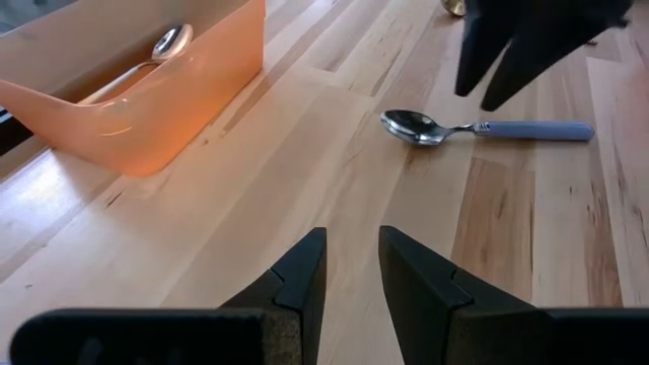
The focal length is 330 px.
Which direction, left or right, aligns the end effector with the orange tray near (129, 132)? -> Left.
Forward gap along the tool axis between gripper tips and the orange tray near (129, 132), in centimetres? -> Roughly 9.8 cm.
